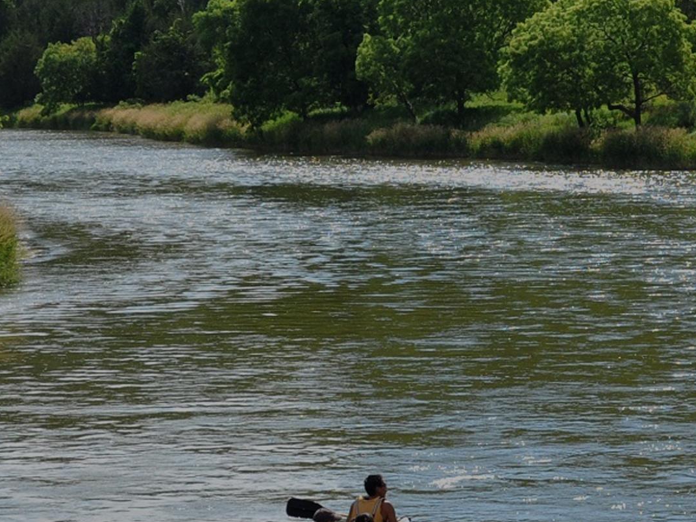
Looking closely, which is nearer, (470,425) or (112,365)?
(470,425)

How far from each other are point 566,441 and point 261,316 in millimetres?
17036

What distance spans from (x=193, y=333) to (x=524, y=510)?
19111 millimetres

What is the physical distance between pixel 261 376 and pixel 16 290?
16.4 metres

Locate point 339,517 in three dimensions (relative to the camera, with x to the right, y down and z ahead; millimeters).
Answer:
(-96, 3179, 24650)

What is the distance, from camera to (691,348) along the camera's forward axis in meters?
41.7

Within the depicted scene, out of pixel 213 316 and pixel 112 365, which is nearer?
pixel 112 365

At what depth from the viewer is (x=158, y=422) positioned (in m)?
34.2

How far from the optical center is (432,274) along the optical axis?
185 feet

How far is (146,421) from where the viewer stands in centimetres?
3428

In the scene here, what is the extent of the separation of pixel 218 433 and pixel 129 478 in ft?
12.3

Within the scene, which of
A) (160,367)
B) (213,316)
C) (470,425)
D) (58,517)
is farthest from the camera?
(213,316)

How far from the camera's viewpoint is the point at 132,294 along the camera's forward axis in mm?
52787

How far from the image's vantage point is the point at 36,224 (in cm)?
7391

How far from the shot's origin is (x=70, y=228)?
72052 mm

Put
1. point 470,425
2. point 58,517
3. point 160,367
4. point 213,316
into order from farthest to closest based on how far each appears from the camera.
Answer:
point 213,316 > point 160,367 > point 470,425 > point 58,517

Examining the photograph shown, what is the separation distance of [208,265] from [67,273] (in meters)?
4.46

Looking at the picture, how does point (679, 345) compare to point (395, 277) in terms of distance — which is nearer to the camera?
point (679, 345)

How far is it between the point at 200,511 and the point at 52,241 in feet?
134

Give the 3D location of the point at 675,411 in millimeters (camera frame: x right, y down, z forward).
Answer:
(5713, 2632, 34506)

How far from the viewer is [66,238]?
68415 mm

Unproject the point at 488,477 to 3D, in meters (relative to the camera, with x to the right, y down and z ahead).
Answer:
(2.10, 3.22, 29.56)

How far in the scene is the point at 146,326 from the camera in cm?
4660
